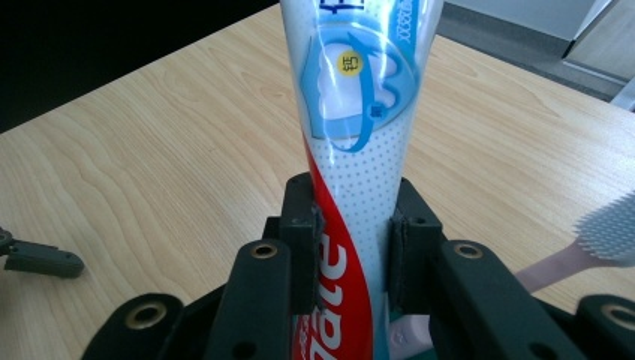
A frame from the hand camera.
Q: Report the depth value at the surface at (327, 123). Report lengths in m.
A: 0.074 m
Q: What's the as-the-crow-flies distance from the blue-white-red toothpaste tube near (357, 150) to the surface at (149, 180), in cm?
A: 25.3 cm
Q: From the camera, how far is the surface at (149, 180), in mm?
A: 277 mm
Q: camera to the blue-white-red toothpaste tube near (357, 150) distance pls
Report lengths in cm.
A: 7.5 cm
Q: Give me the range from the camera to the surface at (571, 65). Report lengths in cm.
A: 126.9 cm
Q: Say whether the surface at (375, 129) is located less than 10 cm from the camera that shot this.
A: Yes
